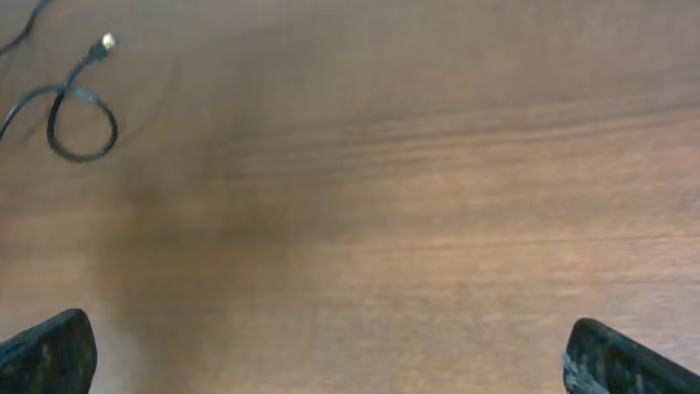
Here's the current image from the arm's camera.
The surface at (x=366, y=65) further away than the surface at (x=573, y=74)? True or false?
true

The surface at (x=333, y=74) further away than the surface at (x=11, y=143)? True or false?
false

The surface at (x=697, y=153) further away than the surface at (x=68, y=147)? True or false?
false

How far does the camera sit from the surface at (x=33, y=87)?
Roughly 59.3 centimetres from the viewpoint.

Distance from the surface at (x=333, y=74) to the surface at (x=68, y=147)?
Roughly 32.1 centimetres.

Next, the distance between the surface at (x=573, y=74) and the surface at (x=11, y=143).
Looks like 61.4 centimetres.

